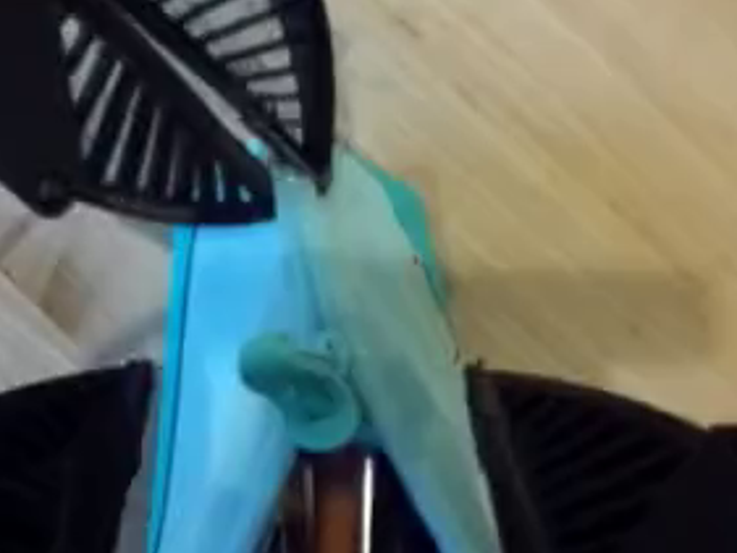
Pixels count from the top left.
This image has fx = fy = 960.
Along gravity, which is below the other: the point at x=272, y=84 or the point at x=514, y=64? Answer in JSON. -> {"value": "point at x=514, y=64"}
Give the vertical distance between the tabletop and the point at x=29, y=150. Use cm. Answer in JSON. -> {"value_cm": 12}
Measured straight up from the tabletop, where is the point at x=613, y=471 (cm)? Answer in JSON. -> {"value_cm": 19}
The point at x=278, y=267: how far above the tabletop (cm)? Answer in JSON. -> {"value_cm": 9}
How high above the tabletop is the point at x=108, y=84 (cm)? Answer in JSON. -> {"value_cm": 10}
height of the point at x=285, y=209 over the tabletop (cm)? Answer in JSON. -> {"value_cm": 9}
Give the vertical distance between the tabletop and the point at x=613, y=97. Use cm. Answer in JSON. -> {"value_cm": 0}
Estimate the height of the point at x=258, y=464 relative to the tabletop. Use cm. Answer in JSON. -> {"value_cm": 9}
